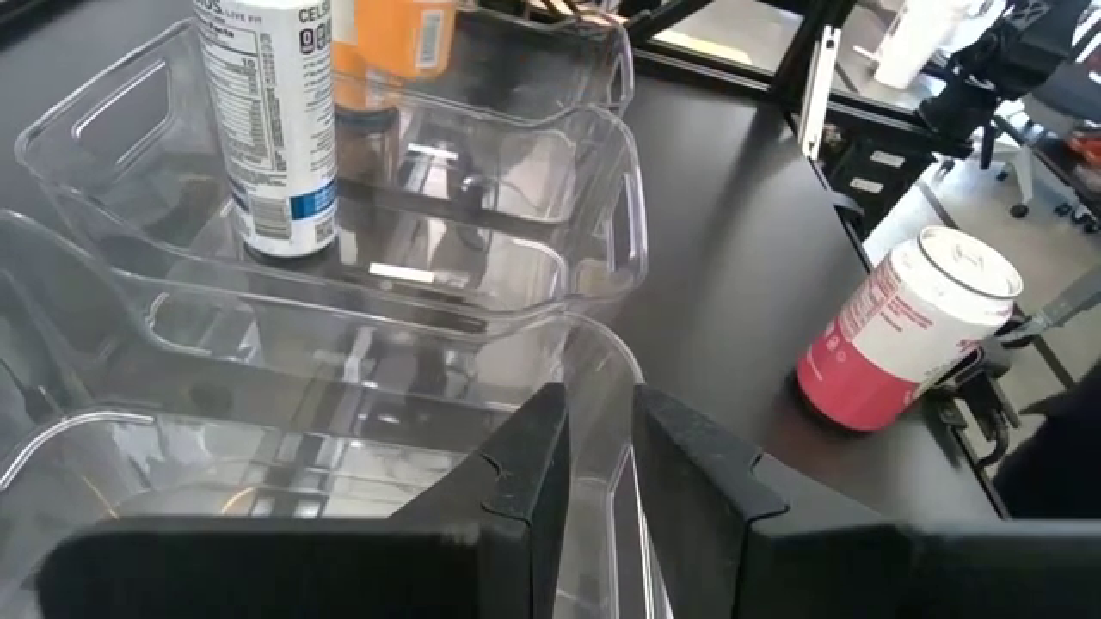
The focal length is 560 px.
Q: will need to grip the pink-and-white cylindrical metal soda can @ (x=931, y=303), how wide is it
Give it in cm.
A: It measures about 6.2 centimetres.
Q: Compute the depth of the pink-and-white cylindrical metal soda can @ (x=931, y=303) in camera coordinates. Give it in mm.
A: It's about 277 millimetres away.
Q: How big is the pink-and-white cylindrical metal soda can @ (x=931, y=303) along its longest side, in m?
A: I'd put the pink-and-white cylindrical metal soda can @ (x=931, y=303) at 0.126 metres.
